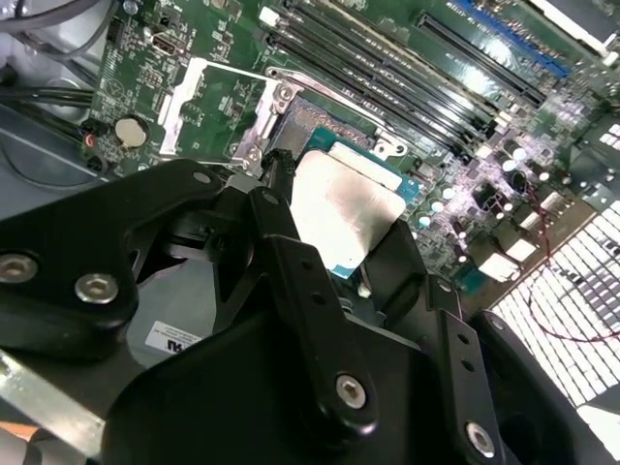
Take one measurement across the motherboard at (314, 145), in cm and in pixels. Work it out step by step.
Physical size ≈ 32.2 cm
Edges: (92, 145), (573, 145)
Apparent size = 573 - 92 = 481 px
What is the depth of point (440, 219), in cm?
28.3
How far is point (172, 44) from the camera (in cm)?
21.8
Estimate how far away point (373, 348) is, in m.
0.086
